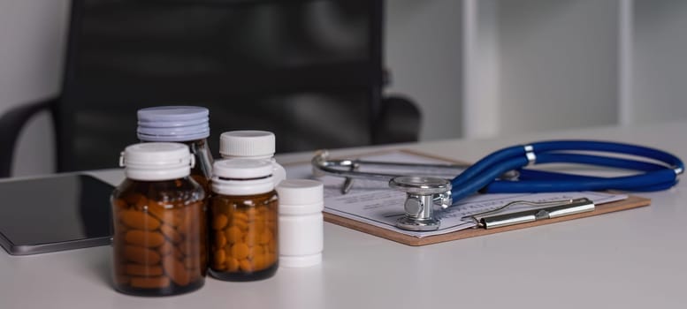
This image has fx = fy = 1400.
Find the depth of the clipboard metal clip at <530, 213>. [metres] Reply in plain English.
The camera sees the clipboard metal clip at <530, 213> at a depth of 1.047 m.
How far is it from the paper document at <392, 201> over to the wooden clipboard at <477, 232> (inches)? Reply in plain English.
A string stretched from the paper document at <392, 201> to the wooden clipboard at <477, 232> would measure 4.1 in.
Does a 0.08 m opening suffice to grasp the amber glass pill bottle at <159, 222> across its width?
yes
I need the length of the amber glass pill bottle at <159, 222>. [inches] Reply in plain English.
At its longest, the amber glass pill bottle at <159, 222> measures roughly 3.7 in.
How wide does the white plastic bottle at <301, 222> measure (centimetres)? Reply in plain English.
The width of the white plastic bottle at <301, 222> is 2.9 cm.
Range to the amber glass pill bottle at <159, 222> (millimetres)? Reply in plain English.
From where the picture was taken, the amber glass pill bottle at <159, 222> is about 851 mm away.
